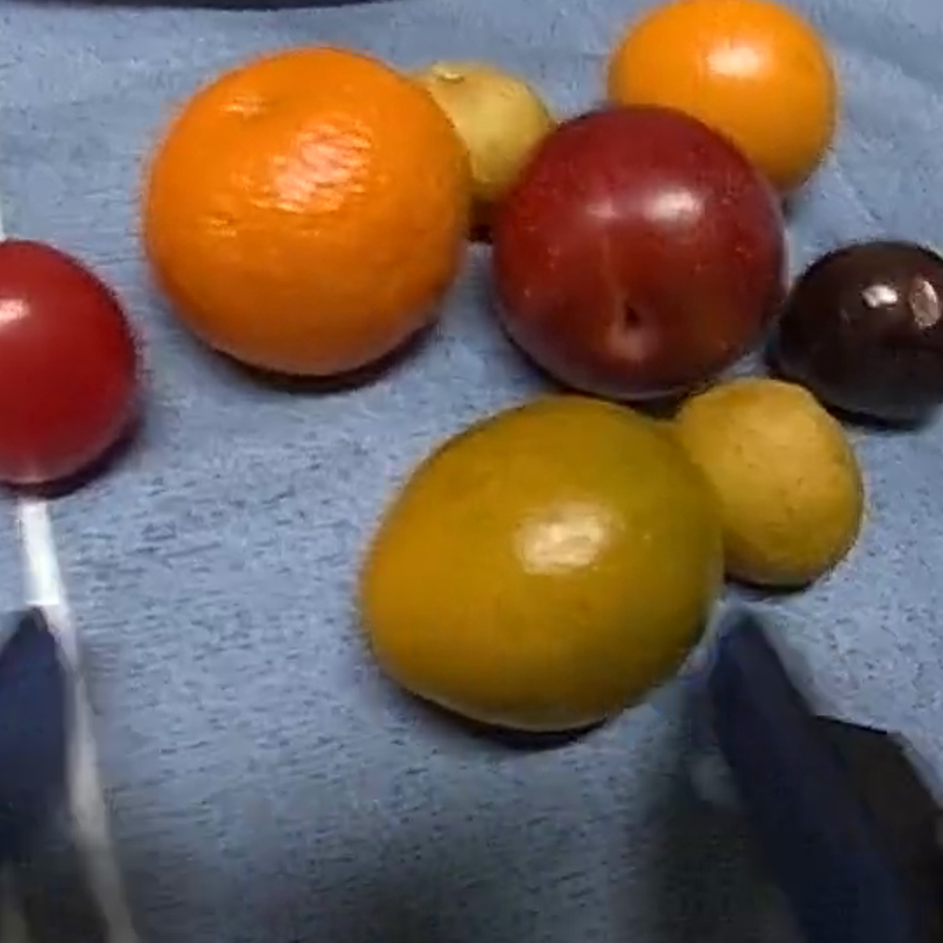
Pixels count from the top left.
the greenish-yellow fruit depth (from camera) (metres)	0.106
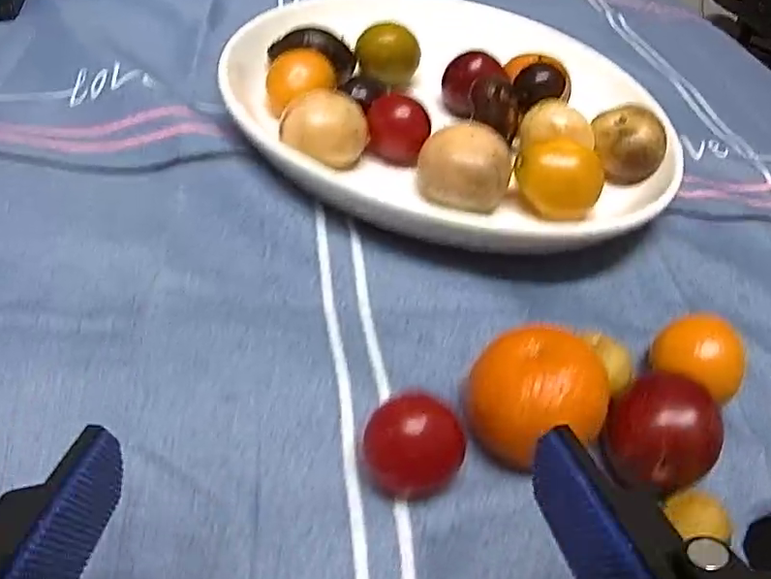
the dark red plum-like fruit at x=663, y=431 depth (from camera) (metres)	0.157
